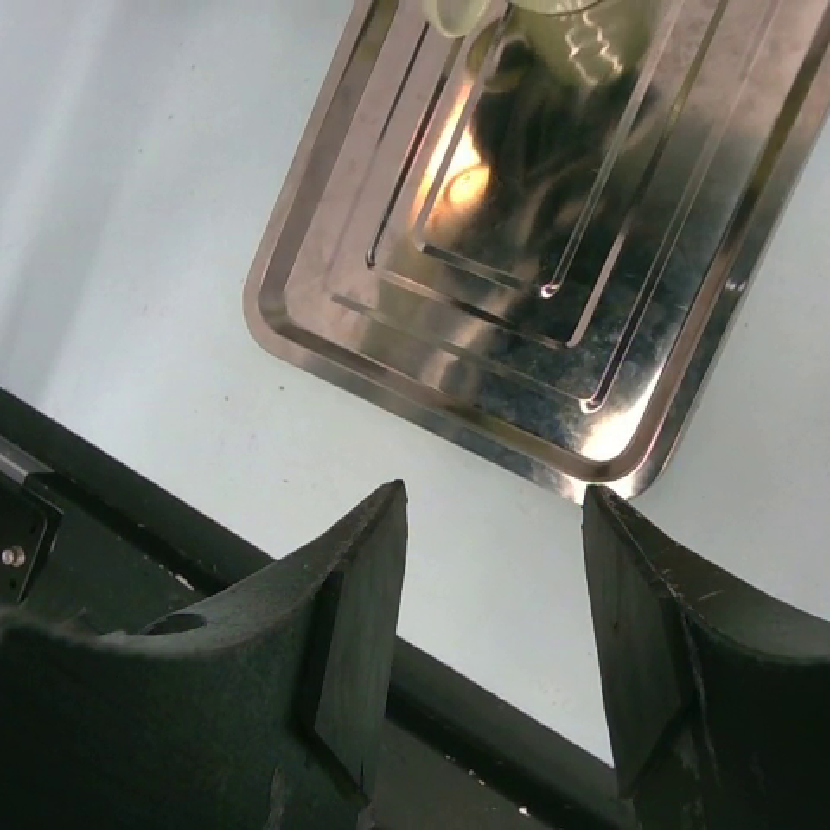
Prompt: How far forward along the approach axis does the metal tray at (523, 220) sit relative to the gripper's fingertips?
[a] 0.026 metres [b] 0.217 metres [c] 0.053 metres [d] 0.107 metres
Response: [b] 0.217 metres

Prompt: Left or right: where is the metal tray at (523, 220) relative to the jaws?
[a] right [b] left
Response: [a] right

